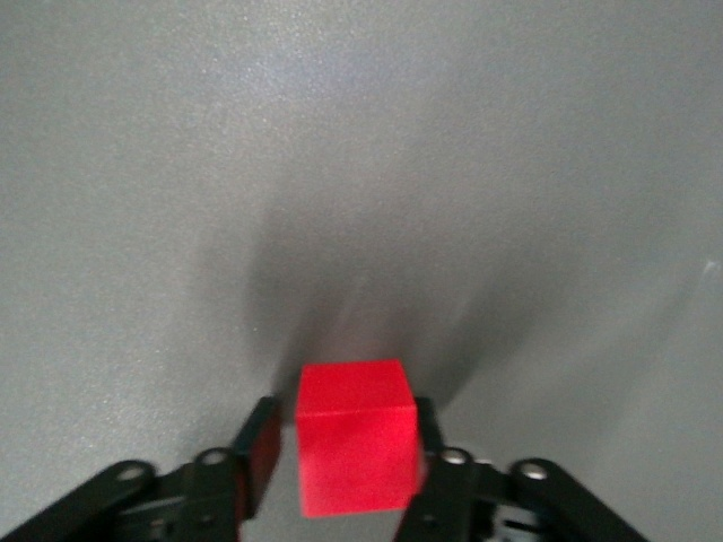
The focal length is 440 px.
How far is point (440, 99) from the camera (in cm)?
14.0
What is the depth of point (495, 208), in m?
0.147
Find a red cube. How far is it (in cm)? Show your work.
Location: (356, 434)
Edge pixels: (353, 361), (363, 513)
Size in the image = sqrt((363 - 353)^2 + (513 - 361)^2) = 152 px
Actual size ≈ 4.6 cm
Depth = focal length * actual size / size in the image = 440 * 4.6 / 152 = 13.3 cm
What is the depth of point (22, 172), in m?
0.134
